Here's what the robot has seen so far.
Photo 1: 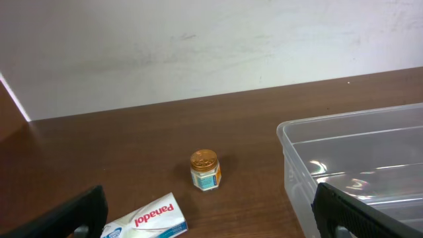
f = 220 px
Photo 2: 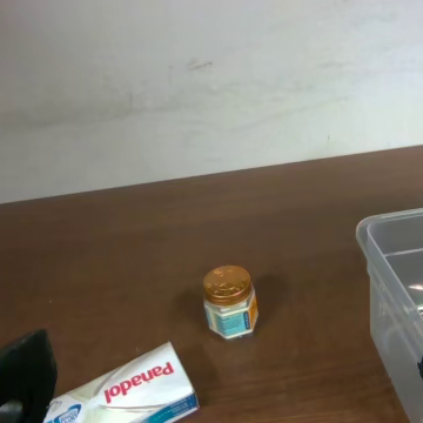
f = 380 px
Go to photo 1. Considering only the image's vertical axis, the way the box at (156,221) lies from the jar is down.
